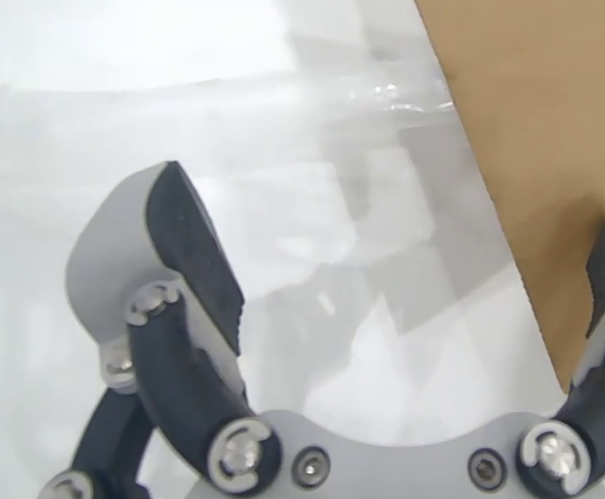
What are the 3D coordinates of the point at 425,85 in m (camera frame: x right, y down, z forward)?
(0.071, -0.097, 0.230)

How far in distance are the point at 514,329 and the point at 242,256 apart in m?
0.15

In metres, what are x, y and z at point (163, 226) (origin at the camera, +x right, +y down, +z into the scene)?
(-0.028, -0.005, 0.092)

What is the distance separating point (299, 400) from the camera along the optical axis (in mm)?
208

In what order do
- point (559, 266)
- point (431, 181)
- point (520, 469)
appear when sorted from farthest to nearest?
point (431, 181) → point (559, 266) → point (520, 469)

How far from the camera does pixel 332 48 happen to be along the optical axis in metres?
0.22

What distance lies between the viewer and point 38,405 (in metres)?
0.19

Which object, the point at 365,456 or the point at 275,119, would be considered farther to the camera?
the point at 275,119

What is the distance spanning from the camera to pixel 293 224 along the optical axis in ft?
0.70

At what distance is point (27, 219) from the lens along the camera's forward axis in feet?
0.63

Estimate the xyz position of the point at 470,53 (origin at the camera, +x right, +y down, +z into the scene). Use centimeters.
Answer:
(5.1, -6.0, 11.5)

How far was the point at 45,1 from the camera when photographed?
196mm

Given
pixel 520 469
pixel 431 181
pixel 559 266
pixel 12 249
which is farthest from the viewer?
pixel 431 181

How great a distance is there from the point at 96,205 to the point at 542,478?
19.2cm

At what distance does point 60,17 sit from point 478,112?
0.636 feet

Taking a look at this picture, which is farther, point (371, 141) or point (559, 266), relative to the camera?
point (371, 141)

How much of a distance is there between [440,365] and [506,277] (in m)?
0.06

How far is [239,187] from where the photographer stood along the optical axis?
208mm

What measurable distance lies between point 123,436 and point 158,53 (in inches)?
6.90

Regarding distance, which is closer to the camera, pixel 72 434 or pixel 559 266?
pixel 559 266

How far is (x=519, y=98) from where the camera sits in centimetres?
11.2

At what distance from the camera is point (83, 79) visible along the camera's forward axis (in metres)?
0.20

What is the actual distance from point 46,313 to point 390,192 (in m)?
0.16
